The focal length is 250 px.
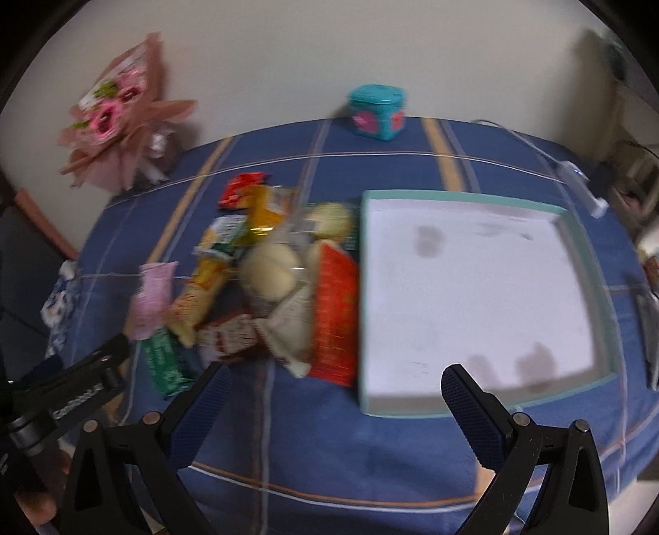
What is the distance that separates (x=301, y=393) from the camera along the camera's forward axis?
207mm

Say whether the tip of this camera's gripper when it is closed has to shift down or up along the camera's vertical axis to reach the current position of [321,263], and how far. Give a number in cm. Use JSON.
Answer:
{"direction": "up", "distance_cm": 6.0}

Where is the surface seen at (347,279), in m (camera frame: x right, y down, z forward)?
(0.014, -0.010, 0.238)

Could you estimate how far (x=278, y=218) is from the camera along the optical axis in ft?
0.887

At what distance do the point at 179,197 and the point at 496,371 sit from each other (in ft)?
1.739

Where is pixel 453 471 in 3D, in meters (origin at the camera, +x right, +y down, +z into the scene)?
(0.102, 0.155, 0.155)

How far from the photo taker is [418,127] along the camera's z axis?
38.6cm

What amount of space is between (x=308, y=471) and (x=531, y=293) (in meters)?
0.285

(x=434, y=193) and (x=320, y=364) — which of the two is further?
(x=434, y=193)

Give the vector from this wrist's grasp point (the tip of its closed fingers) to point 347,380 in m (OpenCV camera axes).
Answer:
(0.012, 0.041, 0.077)

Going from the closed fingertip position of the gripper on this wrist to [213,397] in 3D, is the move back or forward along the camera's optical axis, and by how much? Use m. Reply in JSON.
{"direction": "back", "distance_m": 0.046}

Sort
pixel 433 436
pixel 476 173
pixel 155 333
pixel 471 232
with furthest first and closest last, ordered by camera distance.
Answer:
pixel 476 173 → pixel 471 232 → pixel 155 333 → pixel 433 436

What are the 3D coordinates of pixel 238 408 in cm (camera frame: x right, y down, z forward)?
(-8.7, 11.1, 20.5)

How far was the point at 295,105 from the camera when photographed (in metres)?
0.421

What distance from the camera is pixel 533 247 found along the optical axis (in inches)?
9.50

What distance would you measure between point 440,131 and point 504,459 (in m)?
0.499

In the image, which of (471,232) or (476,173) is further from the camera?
(476,173)

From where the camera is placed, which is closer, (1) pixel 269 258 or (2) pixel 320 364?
(2) pixel 320 364

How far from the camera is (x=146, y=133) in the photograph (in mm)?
310

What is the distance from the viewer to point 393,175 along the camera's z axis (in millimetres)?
322

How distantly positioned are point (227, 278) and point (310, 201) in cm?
14.3

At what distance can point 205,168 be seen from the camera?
0.411 metres

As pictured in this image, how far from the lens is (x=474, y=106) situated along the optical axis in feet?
1.164

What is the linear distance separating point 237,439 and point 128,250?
377 mm

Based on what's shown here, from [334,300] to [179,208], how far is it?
0.335m

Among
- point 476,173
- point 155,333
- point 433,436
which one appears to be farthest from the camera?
point 476,173

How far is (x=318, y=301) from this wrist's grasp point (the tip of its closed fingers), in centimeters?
8.2
